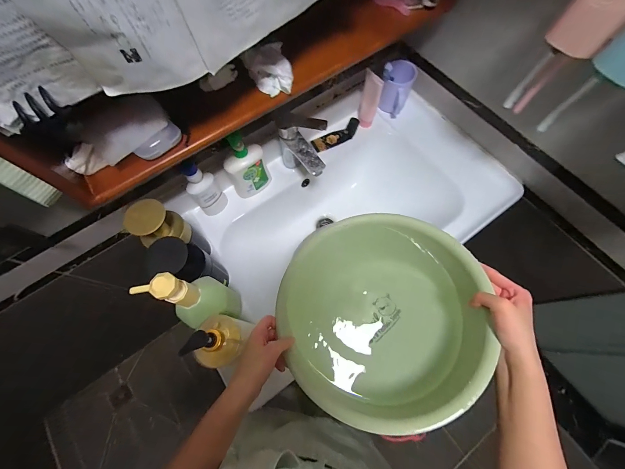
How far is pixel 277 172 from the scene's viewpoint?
732 millimetres

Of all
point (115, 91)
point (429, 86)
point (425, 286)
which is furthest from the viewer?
point (429, 86)

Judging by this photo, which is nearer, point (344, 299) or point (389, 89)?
point (344, 299)

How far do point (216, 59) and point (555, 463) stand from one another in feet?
1.886

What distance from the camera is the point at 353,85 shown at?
73.7 centimetres

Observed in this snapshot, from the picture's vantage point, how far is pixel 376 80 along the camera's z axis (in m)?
0.645

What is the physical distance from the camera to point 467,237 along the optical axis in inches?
24.61

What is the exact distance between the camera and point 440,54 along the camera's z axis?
0.667 m

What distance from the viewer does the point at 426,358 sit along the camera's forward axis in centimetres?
42.0

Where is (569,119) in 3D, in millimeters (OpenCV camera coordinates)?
(513, -230, 531)

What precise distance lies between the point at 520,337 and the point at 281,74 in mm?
499

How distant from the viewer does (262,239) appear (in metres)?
0.784

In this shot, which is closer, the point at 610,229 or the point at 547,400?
the point at 547,400

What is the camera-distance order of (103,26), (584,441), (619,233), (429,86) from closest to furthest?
(103,26), (619,233), (429,86), (584,441)

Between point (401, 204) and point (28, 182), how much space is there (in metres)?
0.771

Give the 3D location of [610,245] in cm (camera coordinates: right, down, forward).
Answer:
(67.9, 2.5, 60.6)

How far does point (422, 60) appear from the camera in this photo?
0.711 meters

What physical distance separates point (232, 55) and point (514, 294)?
0.464m

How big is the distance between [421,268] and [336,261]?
146 millimetres

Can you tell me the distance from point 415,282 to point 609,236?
1.716ft

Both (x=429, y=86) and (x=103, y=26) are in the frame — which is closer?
(x=103, y=26)

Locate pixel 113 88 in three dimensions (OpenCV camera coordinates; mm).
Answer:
(-216, -159, 290)

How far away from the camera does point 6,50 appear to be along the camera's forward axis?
0.731 feet
